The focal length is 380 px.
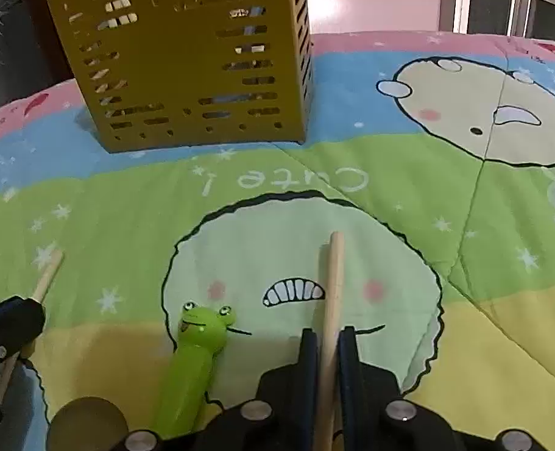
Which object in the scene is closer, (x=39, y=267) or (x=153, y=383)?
(x=153, y=383)

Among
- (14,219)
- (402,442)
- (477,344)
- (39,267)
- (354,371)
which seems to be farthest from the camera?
(14,219)

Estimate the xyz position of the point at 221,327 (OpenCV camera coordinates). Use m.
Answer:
(-0.021, 0.037, 0.132)

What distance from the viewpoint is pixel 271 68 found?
19.8 centimetres

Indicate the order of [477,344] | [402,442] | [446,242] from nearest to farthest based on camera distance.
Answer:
1. [402,442]
2. [477,344]
3. [446,242]

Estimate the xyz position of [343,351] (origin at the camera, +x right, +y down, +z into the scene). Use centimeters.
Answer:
(1.9, 3.8, 10.7)

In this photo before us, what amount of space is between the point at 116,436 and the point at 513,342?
6.00 inches

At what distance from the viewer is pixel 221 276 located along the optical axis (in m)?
0.157

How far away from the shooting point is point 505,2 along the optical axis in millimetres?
1061

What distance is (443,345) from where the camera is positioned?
0.120 metres

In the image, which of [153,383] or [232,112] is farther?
[232,112]

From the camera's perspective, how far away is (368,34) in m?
0.324

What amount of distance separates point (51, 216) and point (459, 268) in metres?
0.233

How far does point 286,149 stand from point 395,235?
90 millimetres

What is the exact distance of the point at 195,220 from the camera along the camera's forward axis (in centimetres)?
18.4

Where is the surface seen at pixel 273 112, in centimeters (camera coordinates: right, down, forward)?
(-0.4, -6.8, 22.1)

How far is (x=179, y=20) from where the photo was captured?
0.594 ft

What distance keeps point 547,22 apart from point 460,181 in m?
1.406

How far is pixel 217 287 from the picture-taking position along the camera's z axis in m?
0.154

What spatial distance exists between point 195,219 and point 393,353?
113 mm

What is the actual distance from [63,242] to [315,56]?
0.243m

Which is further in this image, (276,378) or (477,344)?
(477,344)

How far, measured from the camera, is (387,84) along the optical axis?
0.829 ft
